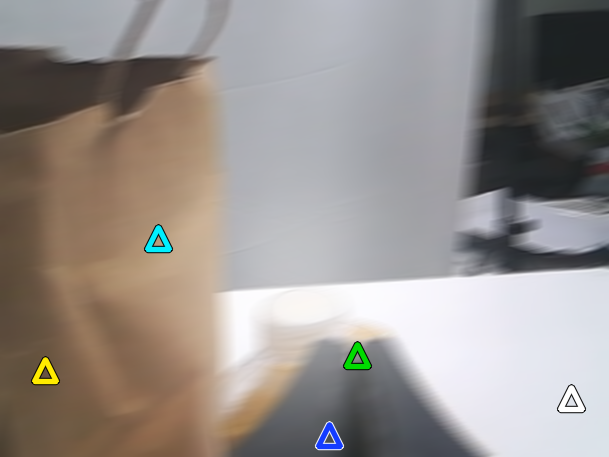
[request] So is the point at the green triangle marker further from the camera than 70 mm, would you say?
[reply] yes
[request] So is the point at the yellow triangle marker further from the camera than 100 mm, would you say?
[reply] yes
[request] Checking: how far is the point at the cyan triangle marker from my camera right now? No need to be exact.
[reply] Approximately 301 mm.
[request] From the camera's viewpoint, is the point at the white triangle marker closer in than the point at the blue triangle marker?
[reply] no
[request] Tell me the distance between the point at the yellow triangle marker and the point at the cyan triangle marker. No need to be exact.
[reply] Around 78 mm.
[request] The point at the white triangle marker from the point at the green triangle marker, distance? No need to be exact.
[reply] roughly 447 mm
